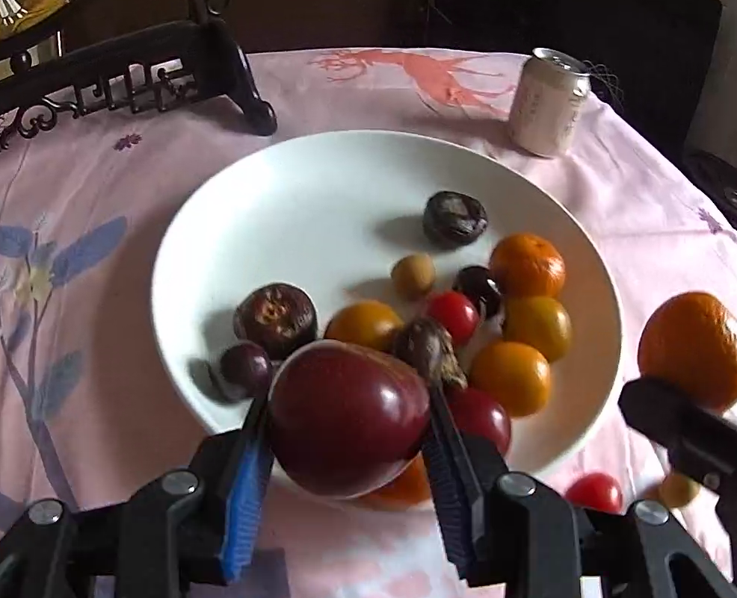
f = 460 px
The white plate at pixel column 317, row 181 sits 11.8 inches from the camera.
The dark red plum at pixel column 347, row 419 has a depth from the camera of 3.7 inches.
Relative to the camera, the mandarin at pixel column 696, row 349 sits at a depth of 4.0 inches.
Looking through the camera, the spot at pixel column 613, row 465 is about 8.2 inches away.
